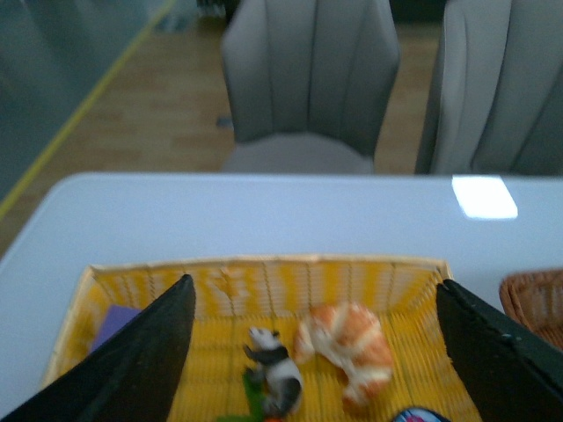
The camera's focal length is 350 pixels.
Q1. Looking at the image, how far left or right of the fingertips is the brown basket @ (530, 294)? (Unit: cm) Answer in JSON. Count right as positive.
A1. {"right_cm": 25.8}

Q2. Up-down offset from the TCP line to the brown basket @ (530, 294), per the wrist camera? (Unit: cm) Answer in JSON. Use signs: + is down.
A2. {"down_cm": 18.9}

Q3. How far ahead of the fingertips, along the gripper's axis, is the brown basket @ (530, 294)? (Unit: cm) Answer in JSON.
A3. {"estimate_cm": 20.1}

